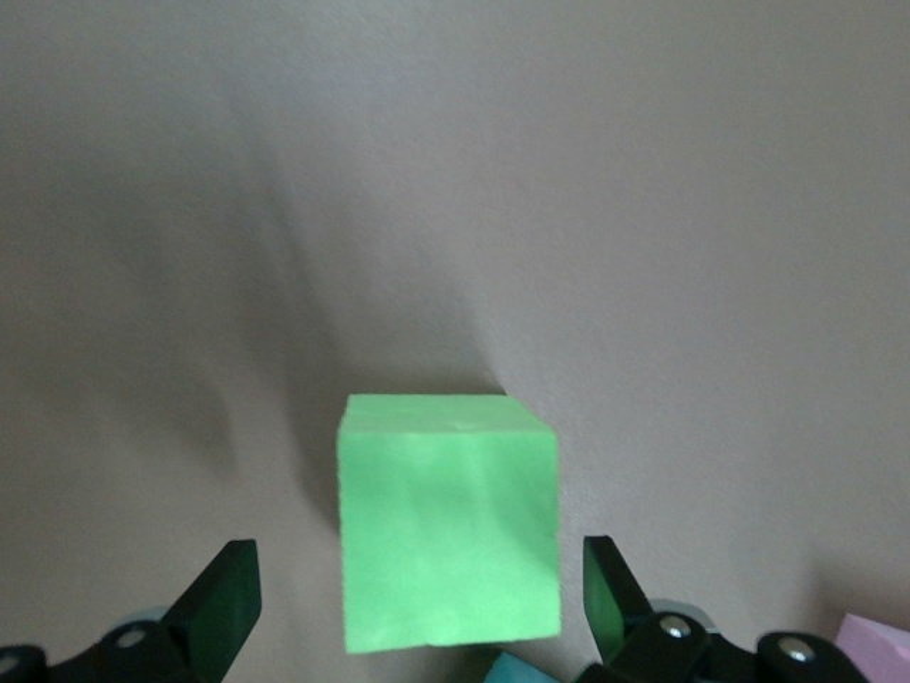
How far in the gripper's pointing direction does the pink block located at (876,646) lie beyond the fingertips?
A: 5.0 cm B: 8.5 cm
A
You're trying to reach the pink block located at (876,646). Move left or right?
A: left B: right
B
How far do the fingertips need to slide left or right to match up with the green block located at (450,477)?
right: 0.9 cm
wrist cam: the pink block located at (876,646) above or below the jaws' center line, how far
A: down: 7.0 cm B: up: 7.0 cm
A
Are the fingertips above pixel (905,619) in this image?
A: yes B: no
A
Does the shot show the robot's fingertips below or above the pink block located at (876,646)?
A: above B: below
A
